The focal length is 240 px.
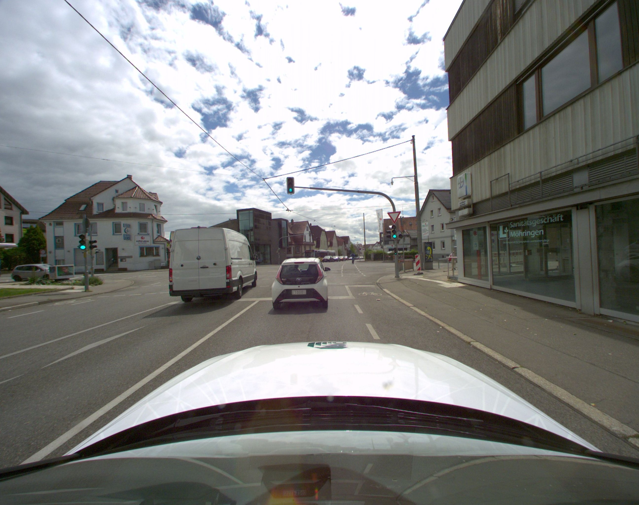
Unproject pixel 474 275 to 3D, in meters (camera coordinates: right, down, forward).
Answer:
(5.82, 0.94, 9.25)

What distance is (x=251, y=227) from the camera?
135ft

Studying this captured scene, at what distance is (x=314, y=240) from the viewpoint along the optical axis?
74206 mm

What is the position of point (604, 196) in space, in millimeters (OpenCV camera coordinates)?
(5187, -991, 4423)

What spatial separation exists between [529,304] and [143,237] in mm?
42003

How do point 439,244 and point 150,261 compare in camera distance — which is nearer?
point 150,261

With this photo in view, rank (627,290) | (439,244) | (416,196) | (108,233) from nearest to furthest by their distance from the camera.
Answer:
1. (627,290)
2. (416,196)
3. (108,233)
4. (439,244)

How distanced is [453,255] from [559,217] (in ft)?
18.4

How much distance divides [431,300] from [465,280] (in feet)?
11.3

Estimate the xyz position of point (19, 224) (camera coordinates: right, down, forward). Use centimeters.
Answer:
(-5166, -446, 4057)

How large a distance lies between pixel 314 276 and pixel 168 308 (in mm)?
4986

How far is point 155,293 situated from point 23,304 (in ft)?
13.8

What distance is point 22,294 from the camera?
1121 centimetres

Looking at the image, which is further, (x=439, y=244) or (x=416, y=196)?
(x=439, y=244)

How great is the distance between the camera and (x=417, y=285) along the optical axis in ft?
33.4

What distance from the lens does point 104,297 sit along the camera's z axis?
11.5 meters

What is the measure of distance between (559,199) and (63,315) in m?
13.9

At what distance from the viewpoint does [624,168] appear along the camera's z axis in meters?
4.37

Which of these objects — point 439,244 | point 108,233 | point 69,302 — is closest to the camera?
point 69,302

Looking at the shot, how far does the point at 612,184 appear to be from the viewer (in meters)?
4.29

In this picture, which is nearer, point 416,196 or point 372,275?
point 372,275

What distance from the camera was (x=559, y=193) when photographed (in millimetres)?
5607

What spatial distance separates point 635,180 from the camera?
3966mm
